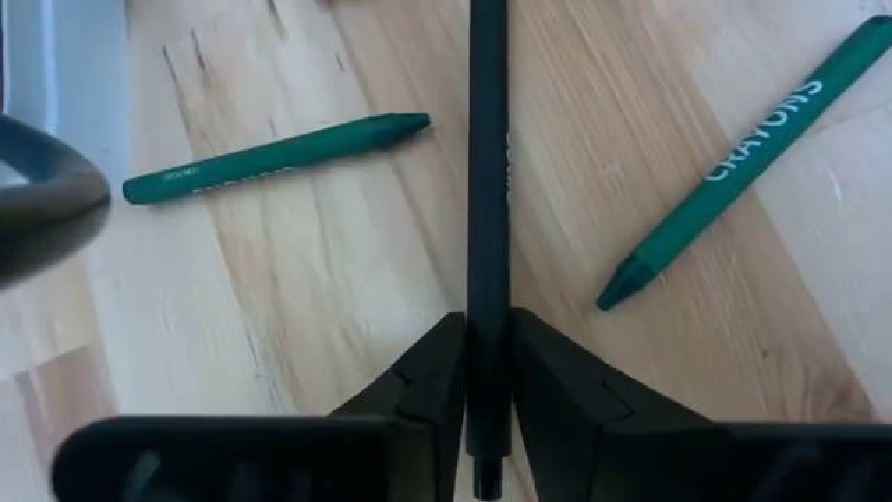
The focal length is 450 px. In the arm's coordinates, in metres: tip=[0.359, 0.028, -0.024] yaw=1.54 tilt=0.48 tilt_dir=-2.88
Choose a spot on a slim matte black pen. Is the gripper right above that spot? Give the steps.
Slim matte black pen: pixel (487, 209)
Spot straight below the gripper: (491, 334)
Offset right in the image ≈ 0.001 m
Offset up in the image ≈ 0.026 m
Image right, in the arm's axes = (cos(yaw), sin(yaw)) = (cos(1.54), sin(1.54)) = (0.031, 1.000)
Image up, in the arm's axes = (-sin(yaw), cos(yaw)) = (-1.000, 0.031)
Move = offset right · image right + offset up · image up = 0.001 · (0.031, 1.000) + 0.026 · (-1.000, 0.031) = (-0.026, 0.002) m
New position = tip + move = (0.359, 0.028) + (-0.026, 0.002) = (0.333, 0.030) m
Distance to move = √((-0.026)² + 0.002²) = 0.026 m
Lined up (within 0.02 m)? 0.026 ≥ 0.02, so no
